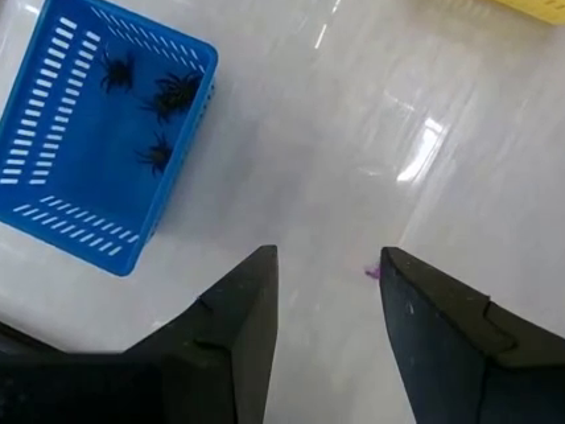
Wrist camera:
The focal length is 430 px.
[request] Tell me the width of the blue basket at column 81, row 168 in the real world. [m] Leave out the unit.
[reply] 0.117
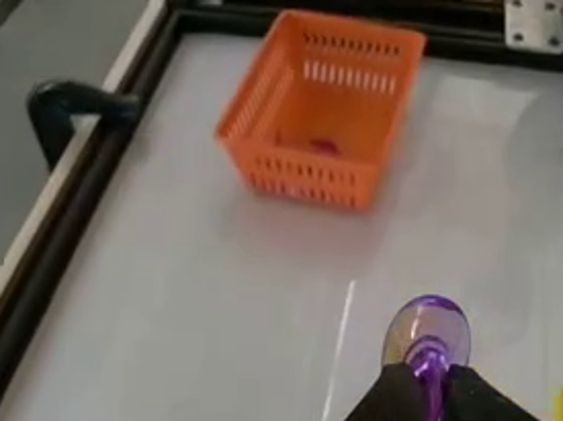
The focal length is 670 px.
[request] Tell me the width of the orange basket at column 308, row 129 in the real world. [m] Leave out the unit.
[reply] 0.119
